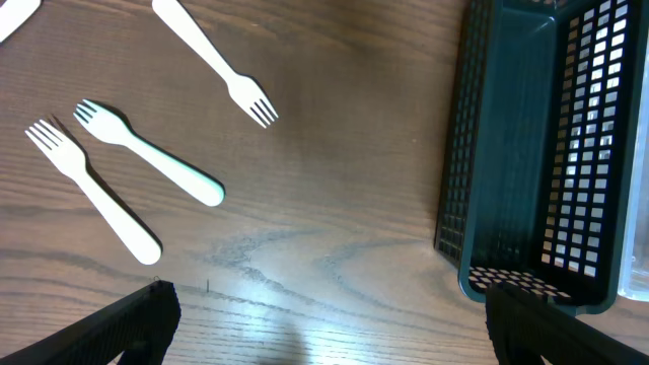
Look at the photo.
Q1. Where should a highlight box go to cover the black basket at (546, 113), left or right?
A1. right

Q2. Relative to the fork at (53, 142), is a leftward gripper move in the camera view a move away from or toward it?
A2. toward

